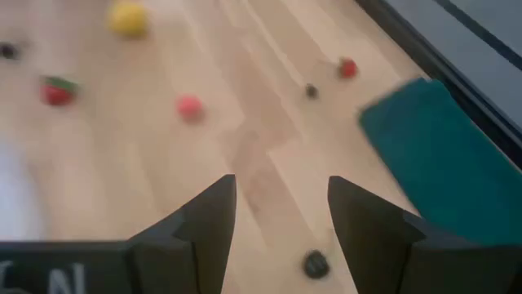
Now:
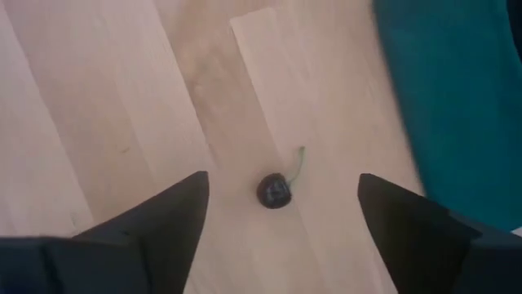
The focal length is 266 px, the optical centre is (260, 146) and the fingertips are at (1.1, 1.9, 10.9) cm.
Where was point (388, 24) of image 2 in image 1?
[374, 131]
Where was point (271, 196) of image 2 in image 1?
[314, 269]
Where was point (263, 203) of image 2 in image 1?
[308, 275]
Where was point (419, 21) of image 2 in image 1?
[396, 125]
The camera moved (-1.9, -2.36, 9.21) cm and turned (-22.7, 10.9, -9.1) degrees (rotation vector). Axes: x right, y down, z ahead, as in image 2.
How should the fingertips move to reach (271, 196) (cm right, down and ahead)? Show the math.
Match in image 1: (314, 269)
Lens distortion: small
Corrected for the turn = (314, 269) rotated by (22.7, -10.9, 9.1) degrees = (250, 157)
Shift in y = 157 - 196 = -39 px
Pixels from centre = 157 - 146 = 11 px
Depth = (focal length * move down - pixels from centre * move ahead) / shift = (266 * (-2.36) - 11 * 9.21) / (-39) = (-627.76 - 101.31) / (-39) = -729.07 / (-39) = 18.7 cm
Right of the camera = (x - centre x) * depth / focal length = (271 - 260) * 18.7 / 266 = 0.8 cm
Down from the camera = (y - centre y) * depth / focal length = (196 - 146) * 18.7 / 266 = 3.5 cm
From the fingertips = (right, down, depth) - fingertips = (0.8, 3.5, 18.7) - (1.1, 1.9, 10.9) = (-0.3, 1.6, 7.8) cm
Is that point where the fingertips would close? no
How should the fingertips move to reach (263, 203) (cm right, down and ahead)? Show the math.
Match in image 1: (308, 275)
Lens distortion: small
Corrected for the turn = (308, 275) rotated by (22.7, -10.9, 9.1) degrees = (243, 162)
Shift in y = 162 - 203 = -41 px
Pixels from centre = 162 - 146 = 16 px
Depth = (focal length * move down - pixels from centre * move ahead) / shift = (266 * (-2.36) - 16 * 9.21) / (-41) = (-627.76 - 147.36) / (-41) = -775.12 / (-41) = 18.9 cm
Right of the camera = (x - centre x) * depth / focal length = (263 - 260) * 18.9 / 266 = 0.2 cm
Down from the camera = (y - centre y) * depth / focal length = (203 - 146) * 18.9 / 266 = 4.0 cm
From the fingertips = (right, down, depth) - fingertips = (0.2, 4.0, 18.9) - (1.1, 1.9, 10.9) = (-0.9, 2.1, 8.0) cm
Is that point where the fingertips would close? no
